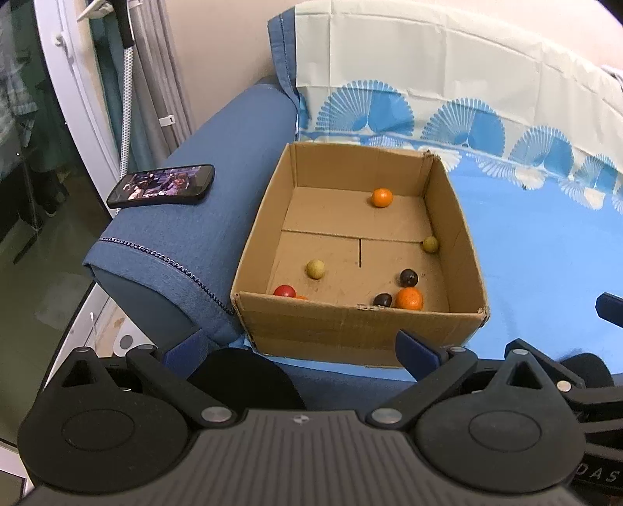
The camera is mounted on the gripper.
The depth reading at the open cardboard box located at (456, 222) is 37.9cm.
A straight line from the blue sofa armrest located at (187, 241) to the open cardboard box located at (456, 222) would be 36.5cm long.
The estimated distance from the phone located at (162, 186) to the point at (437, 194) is 44.3cm.
